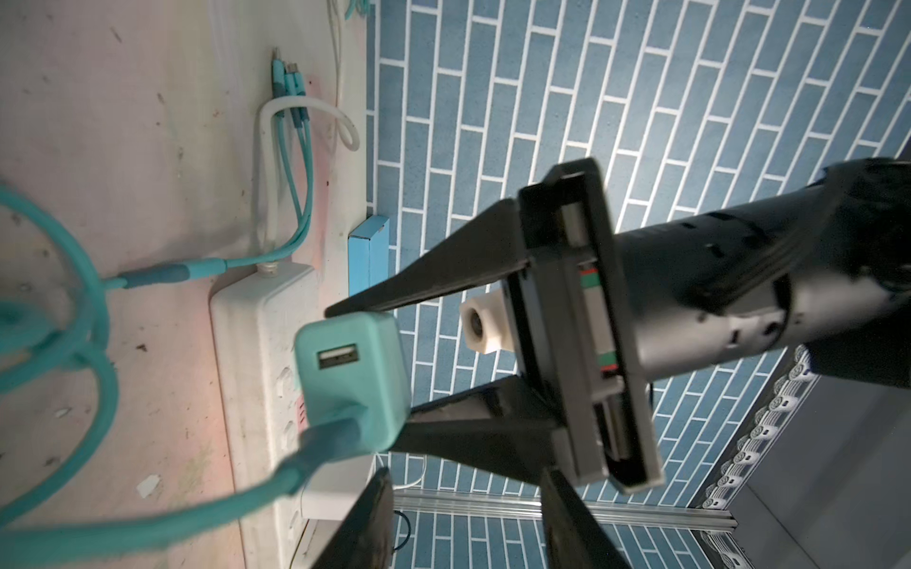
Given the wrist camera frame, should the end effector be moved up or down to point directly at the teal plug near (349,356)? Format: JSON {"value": "up"}
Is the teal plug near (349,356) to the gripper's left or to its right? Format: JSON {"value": "left"}
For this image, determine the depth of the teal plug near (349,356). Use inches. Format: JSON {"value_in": 4}
